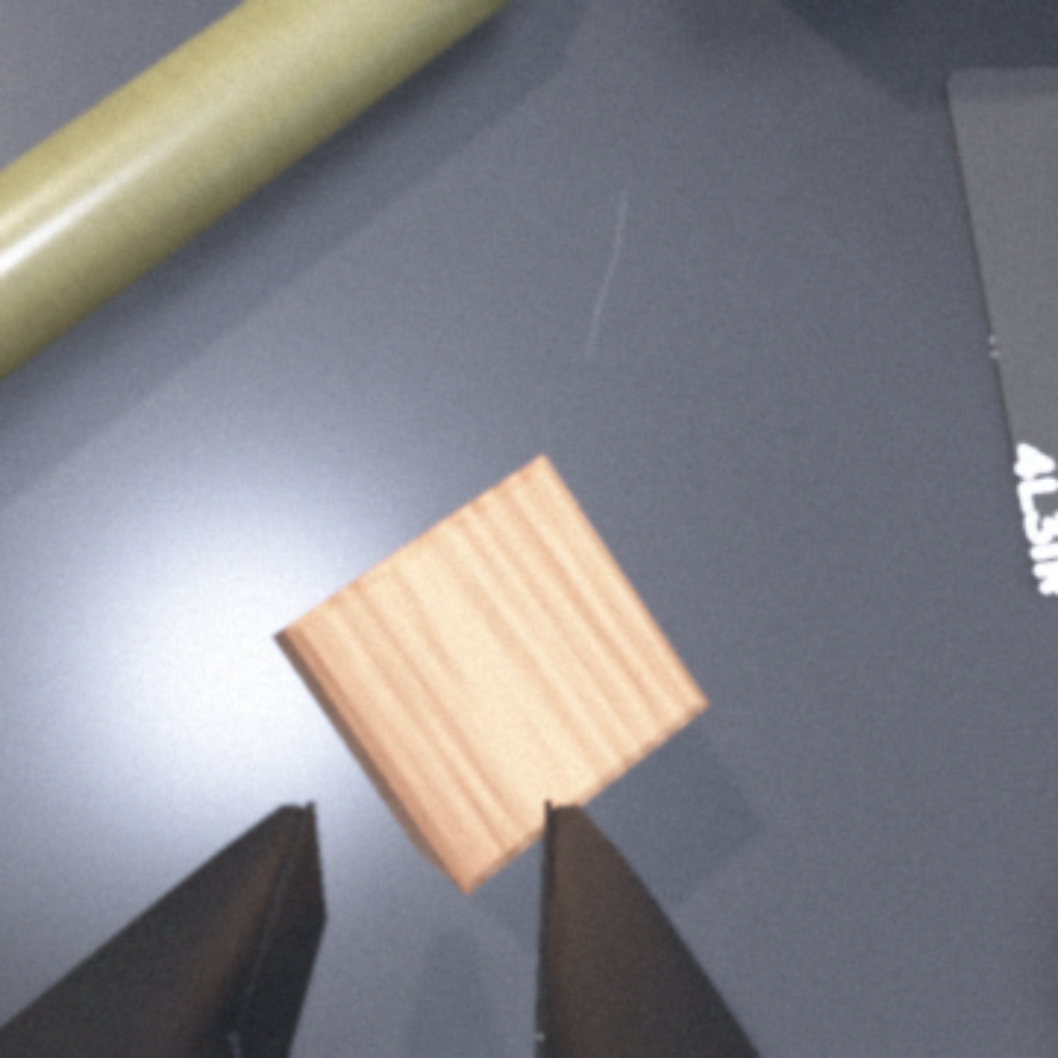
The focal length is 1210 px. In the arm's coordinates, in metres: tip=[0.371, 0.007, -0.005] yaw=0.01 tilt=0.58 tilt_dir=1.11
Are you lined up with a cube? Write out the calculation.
Cube: pixel (492, 674)
Going straight down, the gripper lands at: (386, 819)
Error right in the picture: about 0.006 m
Error up in the picture: about 0.019 m
Picture right, in the arm's axes = (cos(yaw), sin(yaw)) = (cos(0.01), sin(0.01)) = (1.000, 0.010)
Picture up, in the arm's axes = (-sin(yaw), cos(yaw)) = (-0.010, 1.000)
Move = error right * picture right + error up * picture up = 0.006 * (1.000, 0.010) + 0.019 * (-0.010, 1.000) = (0.006, 0.019) m
Goal = tip + move = (0.371, 0.007) + (0.006, 0.019) = (0.377, 0.026) m
Distance to move = sqrt(0.006^2 + 0.019^2) = 0.01992 m
Lined up (within 0.02 m)? 0.01992 < 0.02, so yes
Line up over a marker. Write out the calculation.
Marker: pixel (48, 245)
Going straight down, the gripper lands at: (386, 819)
Error right in the picture: about -0.041 m
Error up in the picture: about 0.067 m
Picture right, in the arm's axes = (cos(yaw), sin(yaw)) = (cos(0.01), sin(0.01)) = (1.000, 0.010)
Picture up, in the arm's axes = (-sin(yaw), cos(yaw)) = (-0.010, 1.000)
Move = error right * picture right + error up * picture up = -0.041 * (1.000, 0.010) + 0.067 * (-0.010, 1.000) = (-0.042, 0.067) m
Goal = tip + move = (0.371, 0.007) + (-0.042, 0.067) = (0.329, 0.074) m
Distance to move = sqrt((-0.042)^2 + 0.067^2) = 0.079 m
Lined up before moving (within 0.02 m)? 0.079 >= 0.02, so no
